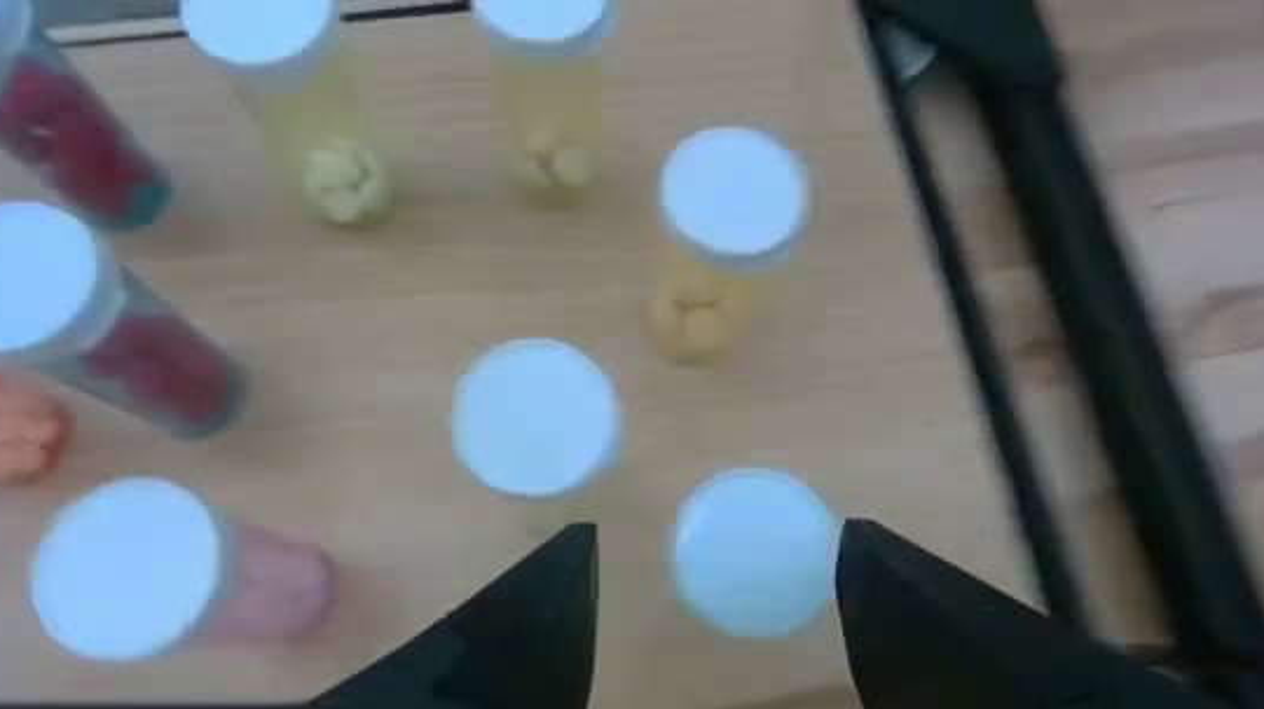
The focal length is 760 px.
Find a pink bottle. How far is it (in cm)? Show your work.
Pixel: (162, 576)
Edges: (182, 487), (182, 646)
Apparent size = 646 - 487 = 159 px
Actual size ≈ 2.4 cm
Depth = focal length × actual size / apparent size = 760 × 2.4 / 159 = 11.5 cm
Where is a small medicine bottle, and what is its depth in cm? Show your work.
Pixel: (736, 188)
Edges: (664, 241), (790, 252)
Apparent size = √((790 - 664)² + (252 - 241)²) = 126 px
Actual size ≈ 2.3 cm
Depth = focal length × actual size / apparent size = 760 × 2.3 / 126 = 13.9 cm
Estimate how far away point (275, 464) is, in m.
0.178
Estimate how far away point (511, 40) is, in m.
0.145
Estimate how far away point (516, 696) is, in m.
0.067
